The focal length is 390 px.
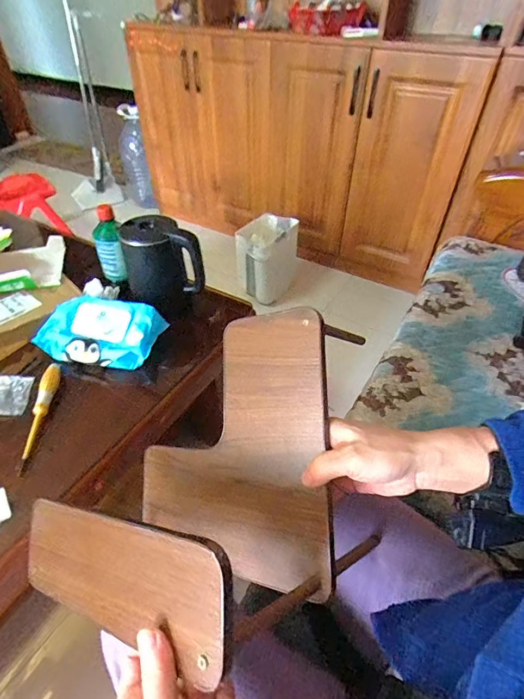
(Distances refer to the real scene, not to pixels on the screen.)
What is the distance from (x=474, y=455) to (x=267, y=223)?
4.727 ft

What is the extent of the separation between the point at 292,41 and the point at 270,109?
299 mm

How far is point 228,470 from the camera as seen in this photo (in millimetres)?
430

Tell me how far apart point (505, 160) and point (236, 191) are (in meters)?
1.12

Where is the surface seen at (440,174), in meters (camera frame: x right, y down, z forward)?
(0.583, -0.573, 1.265)

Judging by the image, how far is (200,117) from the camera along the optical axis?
1692mm

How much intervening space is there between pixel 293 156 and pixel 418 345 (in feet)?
3.88

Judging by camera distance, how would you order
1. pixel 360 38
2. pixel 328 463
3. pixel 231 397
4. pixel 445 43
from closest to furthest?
pixel 328 463 < pixel 231 397 < pixel 445 43 < pixel 360 38

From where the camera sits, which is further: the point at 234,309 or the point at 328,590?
the point at 234,309

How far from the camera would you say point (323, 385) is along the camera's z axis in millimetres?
365

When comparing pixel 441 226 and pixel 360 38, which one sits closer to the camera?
pixel 360 38

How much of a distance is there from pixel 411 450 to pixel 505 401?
0.53 metres

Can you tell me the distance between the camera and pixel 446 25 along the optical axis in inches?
47.80

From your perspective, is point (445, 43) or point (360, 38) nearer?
point (445, 43)

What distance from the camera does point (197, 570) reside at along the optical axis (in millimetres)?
255

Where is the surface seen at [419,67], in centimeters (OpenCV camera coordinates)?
(44.7, -80.1, 109.9)

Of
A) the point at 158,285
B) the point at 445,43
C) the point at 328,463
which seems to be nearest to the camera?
the point at 328,463

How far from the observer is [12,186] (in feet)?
5.53

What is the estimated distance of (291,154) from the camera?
5.505 feet

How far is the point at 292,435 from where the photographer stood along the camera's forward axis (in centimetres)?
38.2

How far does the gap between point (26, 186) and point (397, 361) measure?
1.76 m

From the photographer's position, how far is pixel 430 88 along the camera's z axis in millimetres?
1124

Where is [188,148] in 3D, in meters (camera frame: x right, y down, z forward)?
(-0.346, -0.947, 1.820)
